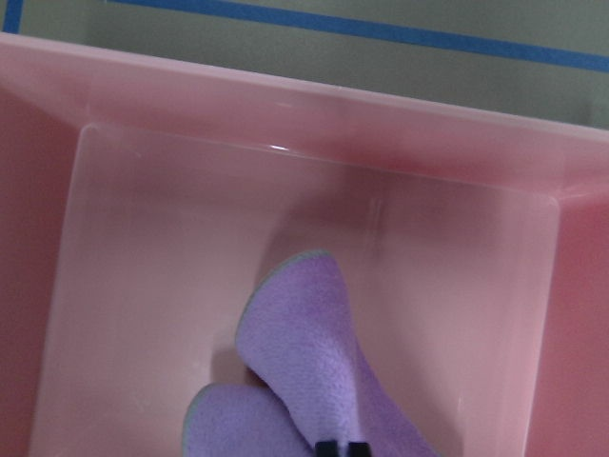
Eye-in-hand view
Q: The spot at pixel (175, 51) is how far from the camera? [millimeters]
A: It's 272 millimeters away.
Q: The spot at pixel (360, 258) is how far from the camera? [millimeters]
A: It's 268 millimeters away.
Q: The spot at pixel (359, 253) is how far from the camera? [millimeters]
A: It's 268 millimeters away.
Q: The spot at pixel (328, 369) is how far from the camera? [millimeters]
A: It's 189 millimeters away.
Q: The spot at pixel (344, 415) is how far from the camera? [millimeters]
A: It's 176 millimeters away.
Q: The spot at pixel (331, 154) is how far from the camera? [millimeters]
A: It's 261 millimeters away.
